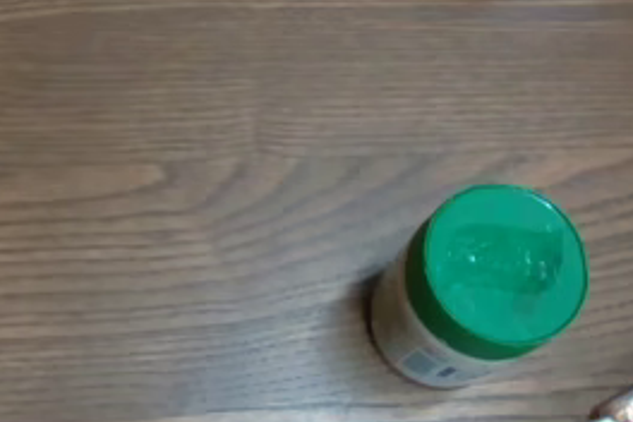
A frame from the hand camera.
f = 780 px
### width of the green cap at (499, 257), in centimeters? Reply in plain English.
Around 6.9 cm across.

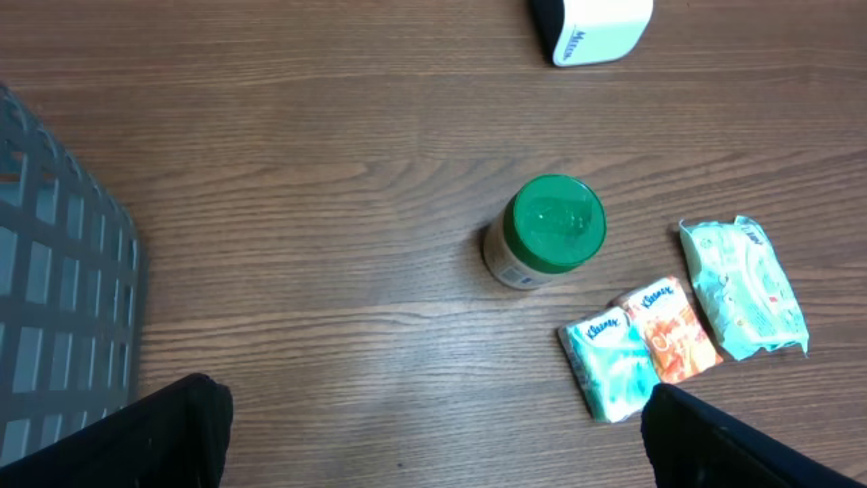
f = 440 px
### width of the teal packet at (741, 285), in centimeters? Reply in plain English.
Around 7.5 cm across.

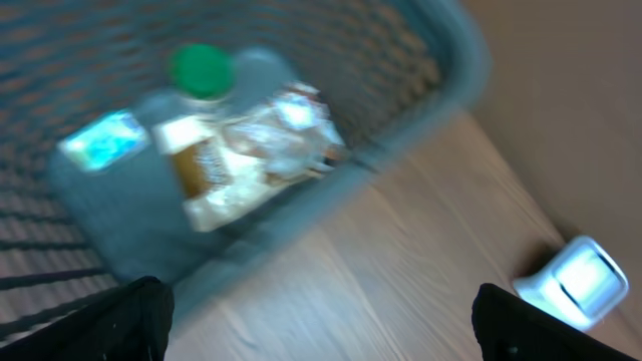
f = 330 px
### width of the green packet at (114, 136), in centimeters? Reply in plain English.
Around 5.5 cm across.

